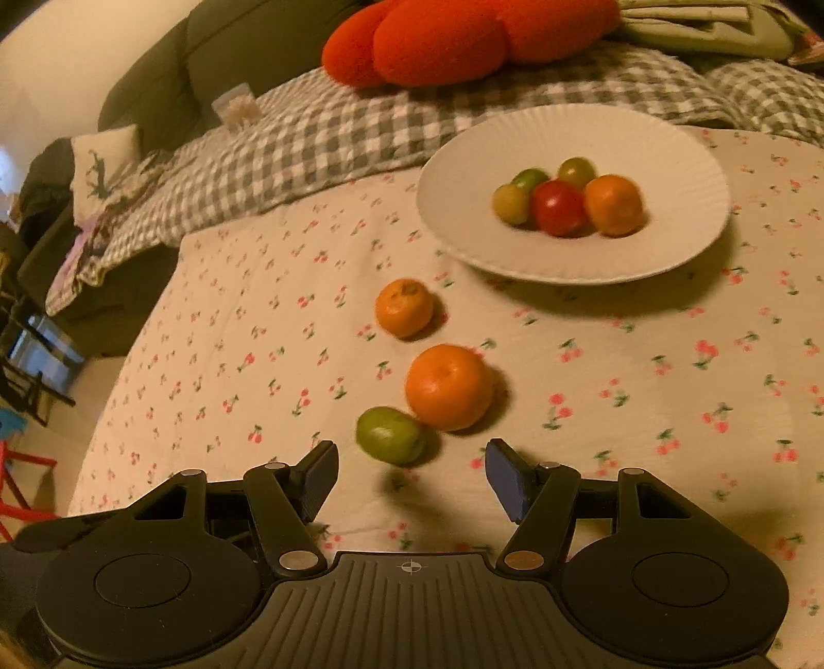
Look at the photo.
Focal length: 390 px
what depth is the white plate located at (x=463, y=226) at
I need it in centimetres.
22.8
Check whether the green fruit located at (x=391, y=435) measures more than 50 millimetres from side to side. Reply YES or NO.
NO
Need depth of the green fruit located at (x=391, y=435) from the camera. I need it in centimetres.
17.5
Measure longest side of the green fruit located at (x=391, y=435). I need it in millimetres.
37
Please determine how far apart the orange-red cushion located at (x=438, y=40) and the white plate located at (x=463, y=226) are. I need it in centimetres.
19.4
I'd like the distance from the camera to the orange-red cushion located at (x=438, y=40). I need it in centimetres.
25.0
